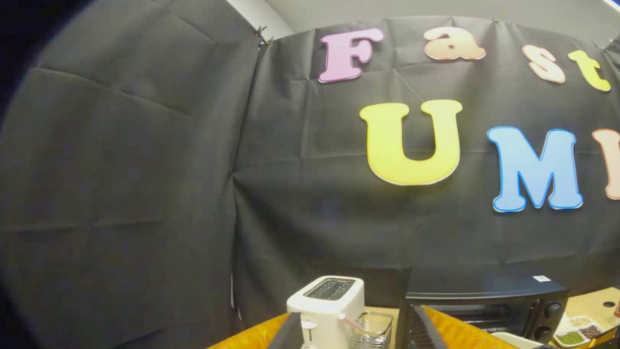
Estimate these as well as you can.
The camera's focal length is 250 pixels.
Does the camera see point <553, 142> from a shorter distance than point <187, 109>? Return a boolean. true
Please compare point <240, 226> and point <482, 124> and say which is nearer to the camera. point <482, 124>
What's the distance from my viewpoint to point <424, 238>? approximately 0.668 metres
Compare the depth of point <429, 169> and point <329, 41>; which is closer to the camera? point <429, 169>
